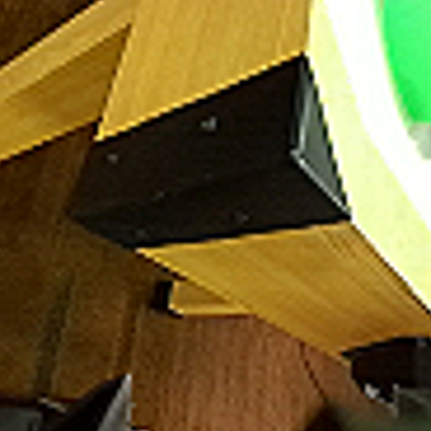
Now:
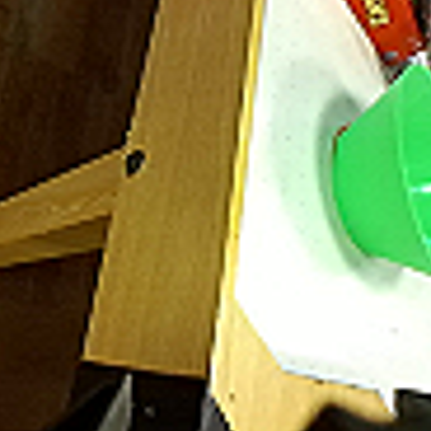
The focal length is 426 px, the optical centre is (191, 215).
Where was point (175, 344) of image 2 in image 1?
[244, 56]
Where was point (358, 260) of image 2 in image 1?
[404, 113]
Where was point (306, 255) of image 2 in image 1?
[367, 63]
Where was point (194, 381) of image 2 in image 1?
[279, 69]
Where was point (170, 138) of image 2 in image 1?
out of view
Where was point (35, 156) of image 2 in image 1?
hidden
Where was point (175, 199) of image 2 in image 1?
out of view
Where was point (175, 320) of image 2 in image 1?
[242, 37]
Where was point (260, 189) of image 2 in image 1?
out of view
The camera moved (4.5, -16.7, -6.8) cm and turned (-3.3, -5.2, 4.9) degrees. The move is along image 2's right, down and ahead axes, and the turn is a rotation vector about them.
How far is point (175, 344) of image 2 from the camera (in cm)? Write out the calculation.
In image 1: (244, 56)
Lens distortion: small
With the camera's turn undone = (244, 56) rotated by (3.3, 5.2, -4.9) degrees = (270, 19)
Shift in y = 19 - 344 = -325 px
Pixels from centre = 19 - 215 = -196 px
Depth = (focal length · move down - pixels from centre · move ahead) / shift = (426 · (-16.7) - (-196) · (-6.8)) / (-325) = (-7114.2 - 1332.8) / (-325) = -8447 / (-325) = 26.0 cm
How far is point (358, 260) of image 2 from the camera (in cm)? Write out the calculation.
In image 1: (404, 113)
Lens distortion: small
With the camera's turn undone = (404, 113) rotated by (3.3, 5.2, -4.9) degrees = (448, 60)
Shift in y = 60 - 260 = -200 px
Pixels from centre = 60 - 215 = -155 px
Depth = (focal length · move down - pixels from centre · move ahead) / shift = (426 · (-16.7) - (-155) · (-6.8)) / (-200) = (-7114.2 - 1054) / (-200) = -8168.2 / (-200) = 40.8 cm
